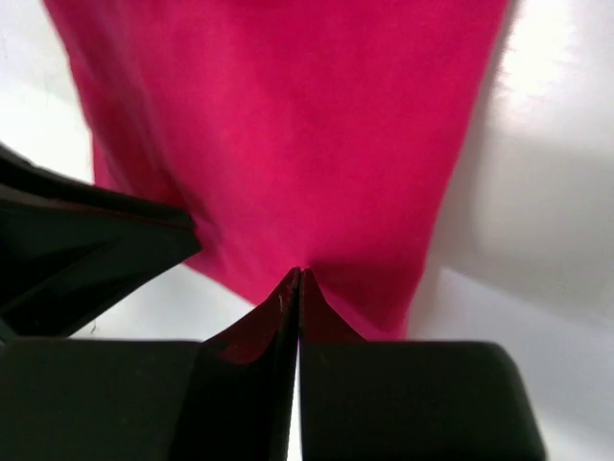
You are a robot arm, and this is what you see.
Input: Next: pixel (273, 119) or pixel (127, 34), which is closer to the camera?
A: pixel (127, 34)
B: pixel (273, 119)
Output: B
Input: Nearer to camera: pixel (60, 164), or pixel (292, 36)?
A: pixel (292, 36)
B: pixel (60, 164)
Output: A
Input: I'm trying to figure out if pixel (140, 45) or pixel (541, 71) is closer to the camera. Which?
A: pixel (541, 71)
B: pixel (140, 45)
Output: A
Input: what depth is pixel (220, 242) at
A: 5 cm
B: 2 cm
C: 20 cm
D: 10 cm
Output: C
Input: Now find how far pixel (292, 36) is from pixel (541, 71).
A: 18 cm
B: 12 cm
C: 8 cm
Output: C
